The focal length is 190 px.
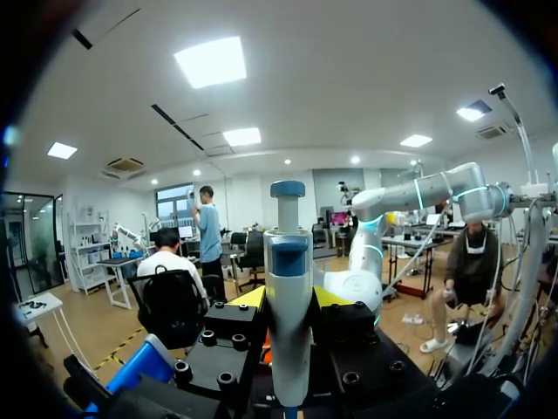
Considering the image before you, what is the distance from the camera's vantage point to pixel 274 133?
3047 mm

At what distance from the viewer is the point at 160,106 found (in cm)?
151.7

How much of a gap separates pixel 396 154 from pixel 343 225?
2.488 metres

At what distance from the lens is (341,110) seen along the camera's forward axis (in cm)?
233.5

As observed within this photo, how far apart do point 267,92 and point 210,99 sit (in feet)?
2.233

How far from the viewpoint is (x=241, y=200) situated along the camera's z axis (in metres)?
5.126

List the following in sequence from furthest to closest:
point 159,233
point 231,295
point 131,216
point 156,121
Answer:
point 131,216 → point 231,295 → point 156,121 → point 159,233

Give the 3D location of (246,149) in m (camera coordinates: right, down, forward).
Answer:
(-0.871, -1.439, 3.642)

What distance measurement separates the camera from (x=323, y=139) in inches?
135.95

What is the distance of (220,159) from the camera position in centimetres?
366.6

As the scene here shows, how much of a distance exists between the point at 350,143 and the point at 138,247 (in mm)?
4439

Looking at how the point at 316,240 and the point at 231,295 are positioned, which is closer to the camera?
the point at 231,295

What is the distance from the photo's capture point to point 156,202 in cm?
518.5

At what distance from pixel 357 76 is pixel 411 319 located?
2689 millimetres

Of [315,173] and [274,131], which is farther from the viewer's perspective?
[315,173]

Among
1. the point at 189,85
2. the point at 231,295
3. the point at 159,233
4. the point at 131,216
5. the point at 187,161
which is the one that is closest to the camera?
the point at 159,233

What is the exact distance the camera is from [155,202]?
5170mm

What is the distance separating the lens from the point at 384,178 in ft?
18.192

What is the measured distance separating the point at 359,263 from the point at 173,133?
301.1cm

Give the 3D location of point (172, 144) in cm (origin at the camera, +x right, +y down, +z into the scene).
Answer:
(-202.9, -129.5, 260.3)

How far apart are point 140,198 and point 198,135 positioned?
3867mm

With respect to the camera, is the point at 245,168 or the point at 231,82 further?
the point at 245,168

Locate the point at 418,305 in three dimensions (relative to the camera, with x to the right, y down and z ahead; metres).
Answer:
(1.578, 1.045, 1.634)
